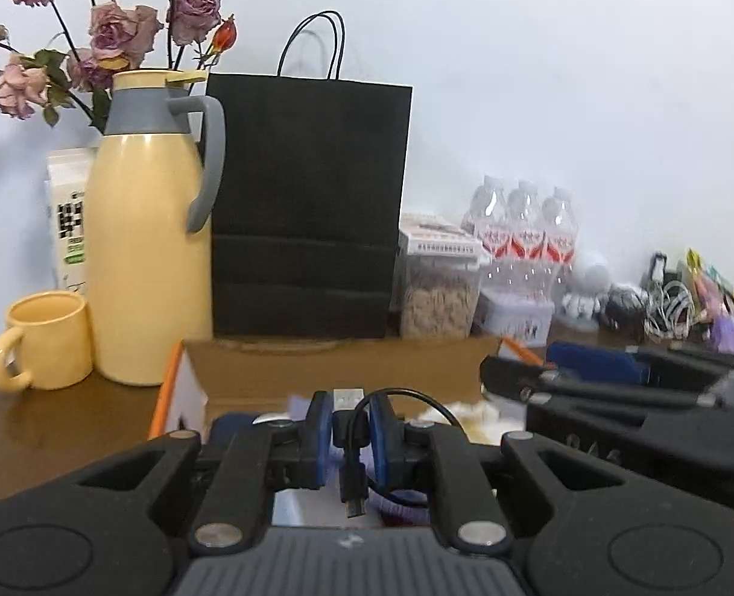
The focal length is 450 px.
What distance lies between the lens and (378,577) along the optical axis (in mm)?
51

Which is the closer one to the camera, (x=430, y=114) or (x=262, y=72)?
(x=262, y=72)

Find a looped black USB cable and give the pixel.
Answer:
(352,472)

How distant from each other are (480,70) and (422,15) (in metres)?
0.121

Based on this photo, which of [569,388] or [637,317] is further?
[637,317]

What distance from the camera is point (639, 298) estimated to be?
696 mm

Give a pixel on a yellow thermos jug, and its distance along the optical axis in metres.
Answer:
[150,258], 0.383 metres

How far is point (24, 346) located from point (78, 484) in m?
0.403

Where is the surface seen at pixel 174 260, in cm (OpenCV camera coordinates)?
(-18.1, -3.5, 39.7)

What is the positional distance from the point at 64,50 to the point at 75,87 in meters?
0.130

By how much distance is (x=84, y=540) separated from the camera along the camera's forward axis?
0.161 ft

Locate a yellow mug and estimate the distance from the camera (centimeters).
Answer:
(47, 340), 36.0 centimeters

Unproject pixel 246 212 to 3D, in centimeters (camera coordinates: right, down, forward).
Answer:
(-14.7, -10.5, 53.0)

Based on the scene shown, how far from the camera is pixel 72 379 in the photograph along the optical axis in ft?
1.277

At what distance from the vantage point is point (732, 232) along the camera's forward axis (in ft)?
2.588

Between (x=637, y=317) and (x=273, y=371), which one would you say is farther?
(x=637, y=317)

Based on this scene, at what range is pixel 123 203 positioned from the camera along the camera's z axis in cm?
36.1

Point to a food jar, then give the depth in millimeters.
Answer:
(439, 282), 577 millimeters

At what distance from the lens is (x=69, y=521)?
0.052 metres

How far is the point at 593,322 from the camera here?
72.4cm

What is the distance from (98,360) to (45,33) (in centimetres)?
53.0

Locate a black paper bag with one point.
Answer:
(307, 210)
